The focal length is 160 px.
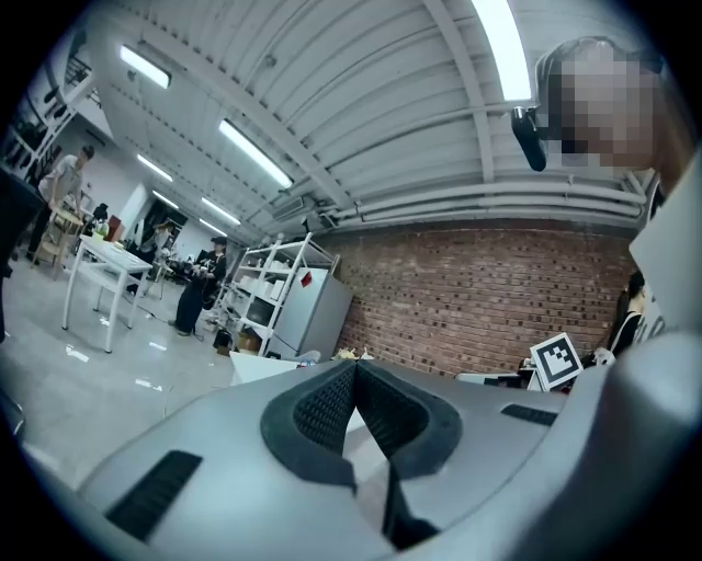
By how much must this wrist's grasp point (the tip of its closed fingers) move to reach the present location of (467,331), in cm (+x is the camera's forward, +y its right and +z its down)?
(114.6, 100.4, 41.7)

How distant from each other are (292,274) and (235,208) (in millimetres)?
3754

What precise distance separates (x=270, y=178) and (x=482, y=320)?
3.707 meters

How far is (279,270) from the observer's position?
2.251 metres

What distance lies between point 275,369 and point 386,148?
2280 millimetres

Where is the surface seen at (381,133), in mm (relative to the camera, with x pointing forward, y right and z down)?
(1427, 301, -1565)

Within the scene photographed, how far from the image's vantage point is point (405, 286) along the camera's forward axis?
5.899 feet

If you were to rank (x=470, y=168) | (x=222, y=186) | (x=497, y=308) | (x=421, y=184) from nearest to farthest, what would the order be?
(x=497, y=308) < (x=470, y=168) < (x=421, y=184) < (x=222, y=186)

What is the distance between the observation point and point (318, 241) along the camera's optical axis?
3245 mm

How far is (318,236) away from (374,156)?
1969mm

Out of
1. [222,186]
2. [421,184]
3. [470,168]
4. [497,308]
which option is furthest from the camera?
[222,186]

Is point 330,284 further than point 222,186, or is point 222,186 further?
point 222,186

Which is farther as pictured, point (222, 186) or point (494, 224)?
point (222, 186)

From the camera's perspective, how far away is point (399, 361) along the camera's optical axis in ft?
4.830

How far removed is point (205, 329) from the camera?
7.793ft

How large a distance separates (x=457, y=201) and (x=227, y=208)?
5.406 meters

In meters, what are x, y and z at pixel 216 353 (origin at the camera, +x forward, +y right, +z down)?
(1.819, -1.915, 1.057)

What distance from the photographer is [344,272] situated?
243.3 cm

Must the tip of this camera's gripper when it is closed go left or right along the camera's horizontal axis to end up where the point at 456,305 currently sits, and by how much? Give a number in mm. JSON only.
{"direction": "right", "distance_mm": 971}

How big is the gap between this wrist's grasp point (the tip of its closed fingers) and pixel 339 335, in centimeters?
200.1

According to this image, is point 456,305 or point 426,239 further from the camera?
point 426,239

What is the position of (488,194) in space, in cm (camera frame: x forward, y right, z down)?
(137.8, 146.3, -90.9)

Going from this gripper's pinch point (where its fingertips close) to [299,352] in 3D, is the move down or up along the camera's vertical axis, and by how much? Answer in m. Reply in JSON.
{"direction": "down", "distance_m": 0.657}

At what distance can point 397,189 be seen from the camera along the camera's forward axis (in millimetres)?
2111

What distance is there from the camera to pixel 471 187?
1297 mm

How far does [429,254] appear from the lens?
179.1cm

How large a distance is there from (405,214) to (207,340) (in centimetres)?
345.6
